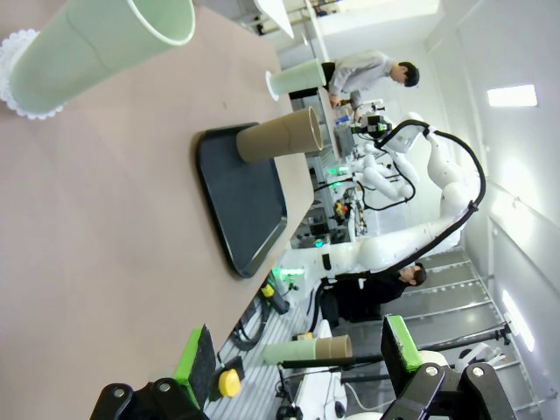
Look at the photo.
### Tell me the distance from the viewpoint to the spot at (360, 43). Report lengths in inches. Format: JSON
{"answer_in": 160}

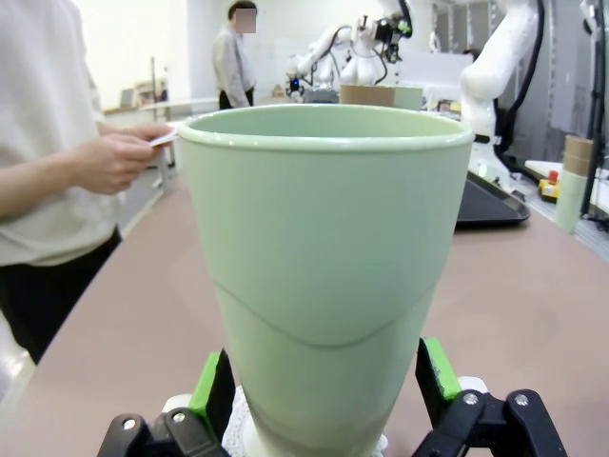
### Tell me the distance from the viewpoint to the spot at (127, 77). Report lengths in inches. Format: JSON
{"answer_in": 159}

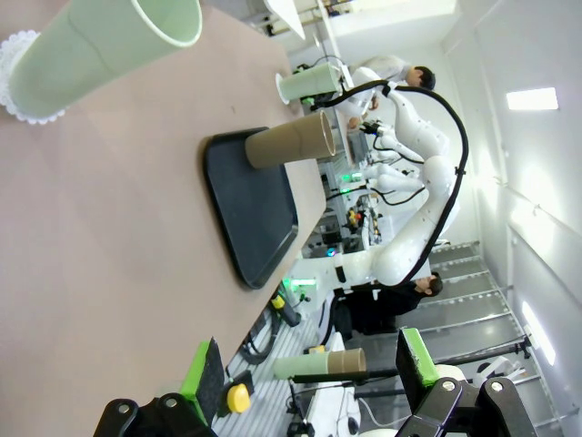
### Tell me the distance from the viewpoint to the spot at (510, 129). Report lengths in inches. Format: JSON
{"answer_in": 112}

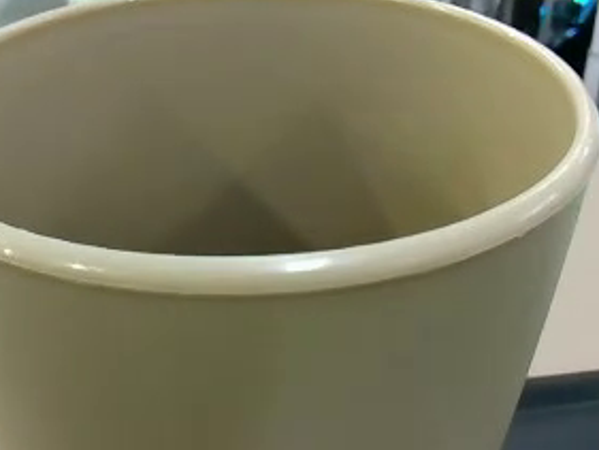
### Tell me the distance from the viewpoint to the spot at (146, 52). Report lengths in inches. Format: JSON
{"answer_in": 4}

